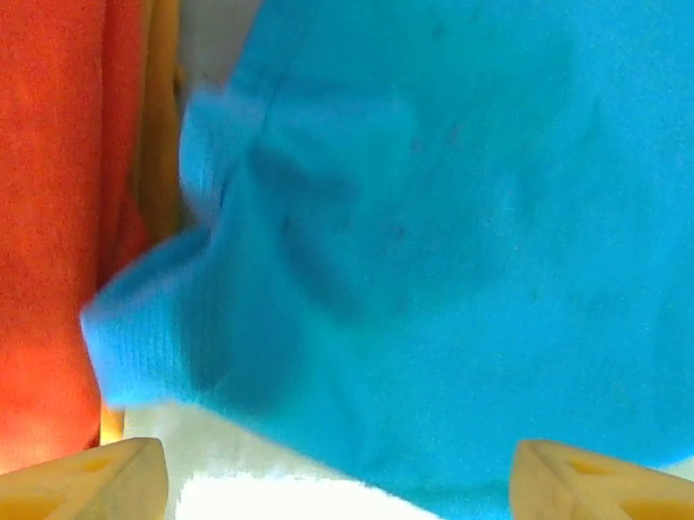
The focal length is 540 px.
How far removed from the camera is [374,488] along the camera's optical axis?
7.95 inches

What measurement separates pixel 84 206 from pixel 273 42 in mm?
89

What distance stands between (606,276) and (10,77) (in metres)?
0.201

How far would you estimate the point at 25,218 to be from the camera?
11.9 centimetres

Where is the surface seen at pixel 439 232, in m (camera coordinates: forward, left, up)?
(0.192, -0.032, 0.010)

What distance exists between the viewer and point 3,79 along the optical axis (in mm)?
116

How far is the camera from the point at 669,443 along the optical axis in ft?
0.694

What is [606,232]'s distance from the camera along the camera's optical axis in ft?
0.678

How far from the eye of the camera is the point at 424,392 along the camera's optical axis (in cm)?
19.0

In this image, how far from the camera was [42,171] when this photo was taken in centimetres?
12.0

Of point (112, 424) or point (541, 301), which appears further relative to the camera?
point (541, 301)

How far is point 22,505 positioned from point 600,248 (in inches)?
7.81

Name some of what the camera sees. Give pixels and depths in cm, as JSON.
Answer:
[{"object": "teal cloth", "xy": [483, 208], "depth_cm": 19.5}]

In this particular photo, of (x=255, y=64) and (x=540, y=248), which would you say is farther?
(x=540, y=248)

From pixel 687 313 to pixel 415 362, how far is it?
0.380ft

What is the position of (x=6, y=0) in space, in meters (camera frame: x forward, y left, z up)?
(0.115, 0.074, 0.056)

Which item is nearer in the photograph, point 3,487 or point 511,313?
point 3,487

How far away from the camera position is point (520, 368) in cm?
20.1
